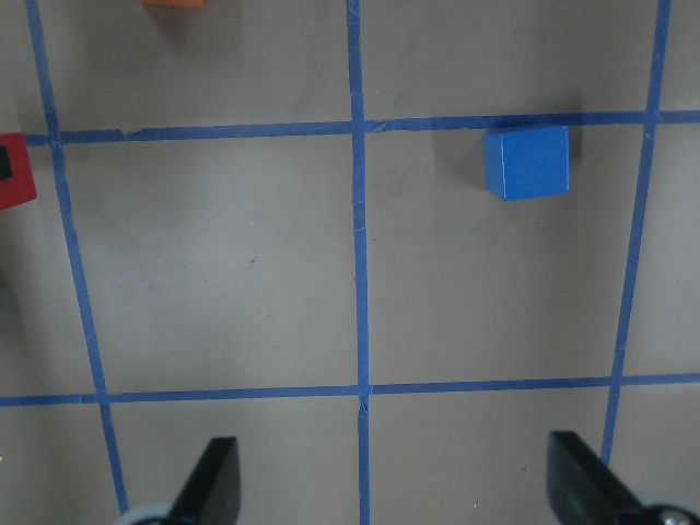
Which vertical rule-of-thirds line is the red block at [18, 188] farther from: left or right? right
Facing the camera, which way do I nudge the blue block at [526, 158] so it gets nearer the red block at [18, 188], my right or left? right
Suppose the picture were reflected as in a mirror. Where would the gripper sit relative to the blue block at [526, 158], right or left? right
